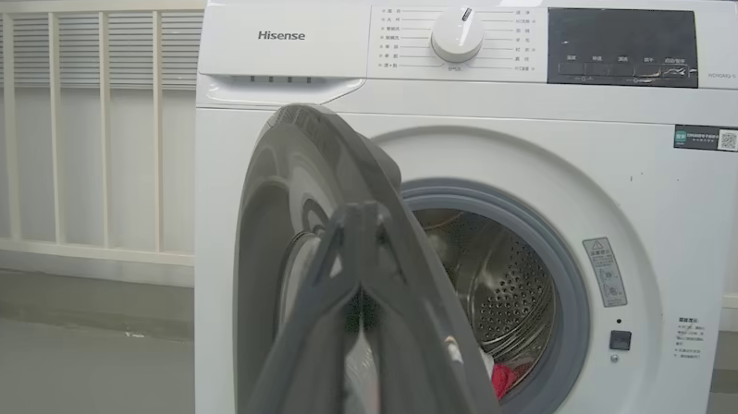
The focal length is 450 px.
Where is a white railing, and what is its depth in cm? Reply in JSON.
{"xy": [142, 6], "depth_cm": 130.8}
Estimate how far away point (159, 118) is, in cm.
141.2
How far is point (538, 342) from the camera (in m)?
0.575
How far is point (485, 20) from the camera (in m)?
0.484
